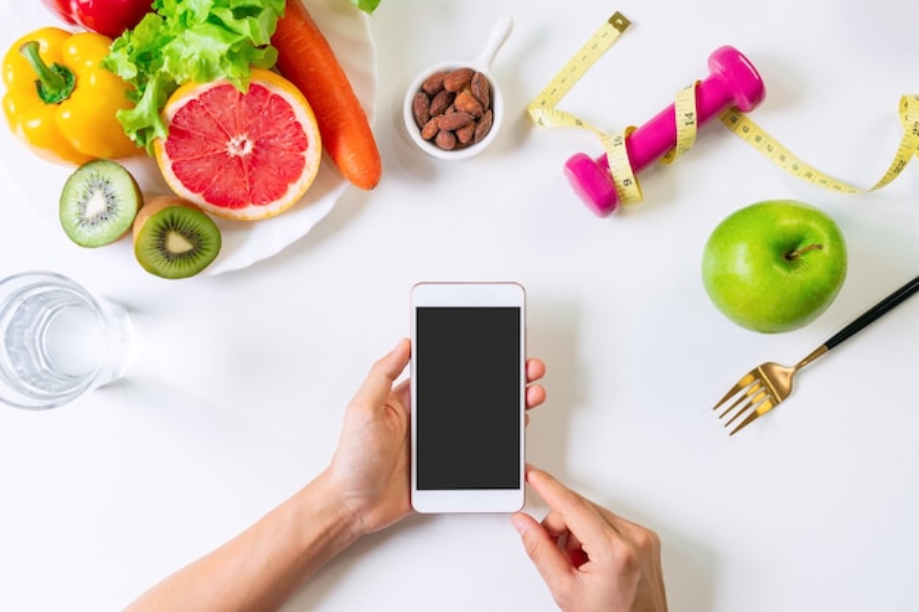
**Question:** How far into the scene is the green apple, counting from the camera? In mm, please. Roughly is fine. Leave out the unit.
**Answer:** 730

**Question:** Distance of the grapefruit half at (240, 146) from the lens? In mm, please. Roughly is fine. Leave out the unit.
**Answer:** 750

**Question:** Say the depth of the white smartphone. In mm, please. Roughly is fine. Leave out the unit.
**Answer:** 770

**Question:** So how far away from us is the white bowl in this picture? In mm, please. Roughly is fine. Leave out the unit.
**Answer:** 773

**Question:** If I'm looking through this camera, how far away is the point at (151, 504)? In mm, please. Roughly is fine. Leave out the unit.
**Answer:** 797

